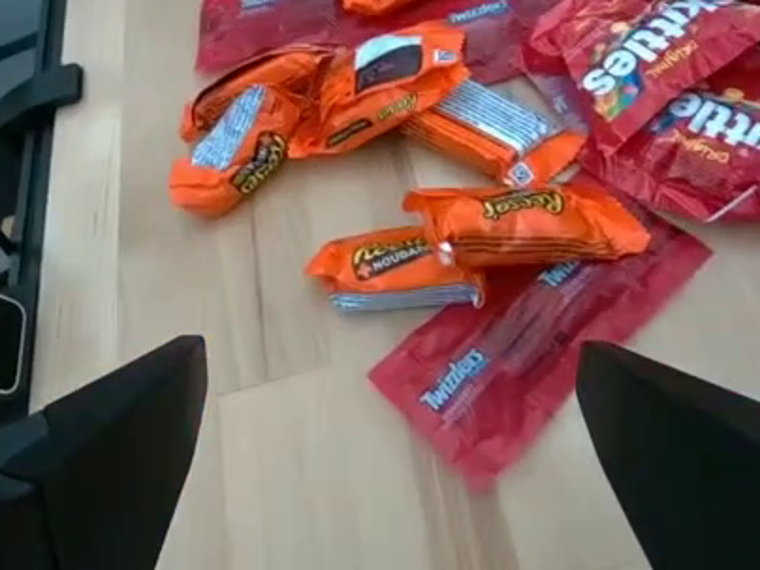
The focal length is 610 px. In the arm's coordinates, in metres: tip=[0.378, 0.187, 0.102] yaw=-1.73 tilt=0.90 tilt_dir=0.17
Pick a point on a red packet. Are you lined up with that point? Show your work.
Red packet: at (475, 379)
Where the gripper would land if it went straight down: (491, 446)
Gap right in the image: about -0.002 m
Gap up in the image: about 0.021 m
Image right, in the arm's axes = (cos(yaw), sin(yaw)) = (cos(-1.73), sin(-1.73)) = (-0.159, -0.987)
Image up, in the arm's axes = (-sin(yaw), cos(yaw)) = (0.987, -0.159)
Move = gap right * image right + gap up * image up = -0.002 * (-0.159, -0.987) + 0.021 * (0.987, -0.159) = (0.021, -0.001) m
Goal = tip + move = (0.378, 0.187) + (0.021, -0.001) = (0.399, 0.186) m
Length of the move = sqrt(0.021^2 + (-0.001)^2) = 0.021 m
Lined up (within 0.02 m)? 0.021 >= 0.02, so no
